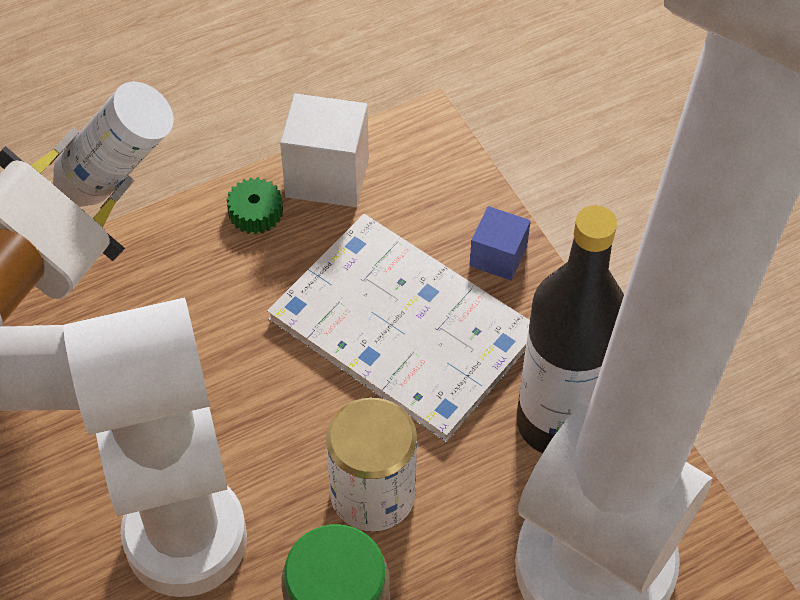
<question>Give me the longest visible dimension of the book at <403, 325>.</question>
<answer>0.2 metres</answer>
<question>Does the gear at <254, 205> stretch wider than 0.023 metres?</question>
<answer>yes</answer>
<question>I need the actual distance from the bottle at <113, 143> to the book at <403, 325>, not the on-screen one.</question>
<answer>0.3 metres</answer>
